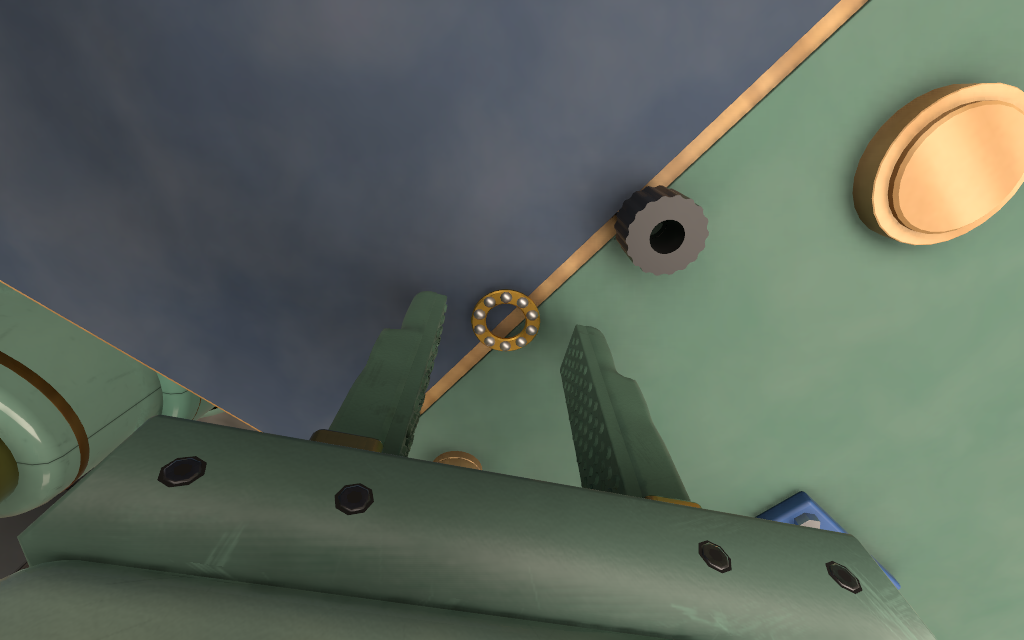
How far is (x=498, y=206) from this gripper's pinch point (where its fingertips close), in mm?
44

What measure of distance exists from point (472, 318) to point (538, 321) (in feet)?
0.081

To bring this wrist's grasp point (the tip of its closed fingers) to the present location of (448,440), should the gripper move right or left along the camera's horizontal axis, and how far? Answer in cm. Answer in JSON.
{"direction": "left", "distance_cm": 2.6}

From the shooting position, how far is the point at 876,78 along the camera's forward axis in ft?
0.428

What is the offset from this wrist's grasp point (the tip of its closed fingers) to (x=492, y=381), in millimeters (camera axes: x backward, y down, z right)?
(-27, 21, -6)

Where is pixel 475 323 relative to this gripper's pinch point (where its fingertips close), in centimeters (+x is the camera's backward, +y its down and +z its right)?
(-1.0, -0.4, -1.2)

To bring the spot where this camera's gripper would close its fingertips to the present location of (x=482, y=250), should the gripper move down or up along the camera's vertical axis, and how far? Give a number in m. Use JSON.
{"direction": "up", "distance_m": 0.030}

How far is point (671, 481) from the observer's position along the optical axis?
0.299ft

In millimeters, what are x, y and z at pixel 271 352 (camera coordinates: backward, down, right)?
(-172, 13, -96)

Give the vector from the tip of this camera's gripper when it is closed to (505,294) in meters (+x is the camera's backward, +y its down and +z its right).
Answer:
(-0.004, -0.014, 0.000)

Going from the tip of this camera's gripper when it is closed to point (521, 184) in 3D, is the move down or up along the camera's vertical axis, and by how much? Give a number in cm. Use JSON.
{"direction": "up", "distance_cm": 5.0}

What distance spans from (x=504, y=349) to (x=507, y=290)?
24 millimetres

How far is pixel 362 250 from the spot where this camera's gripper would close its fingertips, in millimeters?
59

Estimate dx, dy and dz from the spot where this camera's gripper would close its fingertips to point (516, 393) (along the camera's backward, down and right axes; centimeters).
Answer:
(-3.0, 2.6, 0.4)

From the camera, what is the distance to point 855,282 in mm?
161

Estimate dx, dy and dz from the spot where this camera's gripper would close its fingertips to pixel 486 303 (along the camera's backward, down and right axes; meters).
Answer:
(-0.005, -0.011, -0.007)

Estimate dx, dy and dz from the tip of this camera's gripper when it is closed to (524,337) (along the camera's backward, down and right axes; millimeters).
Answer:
(-13, 2, 7)

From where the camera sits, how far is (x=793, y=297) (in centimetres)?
16.3

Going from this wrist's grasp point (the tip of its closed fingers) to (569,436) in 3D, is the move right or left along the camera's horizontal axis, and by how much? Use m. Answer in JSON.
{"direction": "right", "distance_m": 0.028}

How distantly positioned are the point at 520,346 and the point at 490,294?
0.024 m
